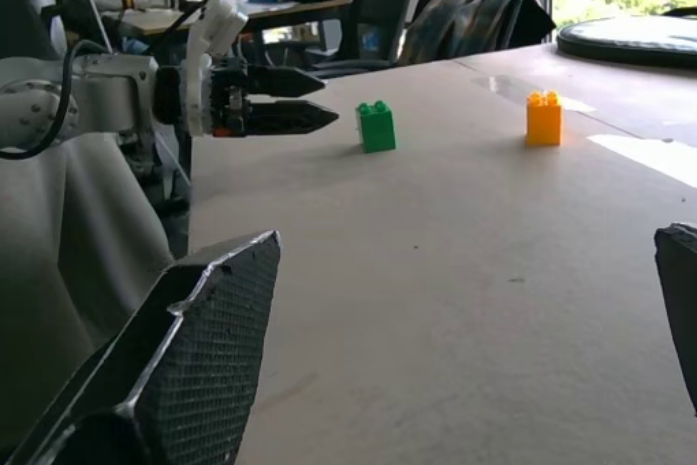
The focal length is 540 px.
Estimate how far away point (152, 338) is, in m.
0.064
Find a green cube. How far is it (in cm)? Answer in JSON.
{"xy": [372, 116], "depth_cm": 49.0}
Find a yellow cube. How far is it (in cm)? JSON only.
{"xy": [543, 103], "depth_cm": 48.1}
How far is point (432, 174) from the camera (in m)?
0.443
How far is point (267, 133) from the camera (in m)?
0.474
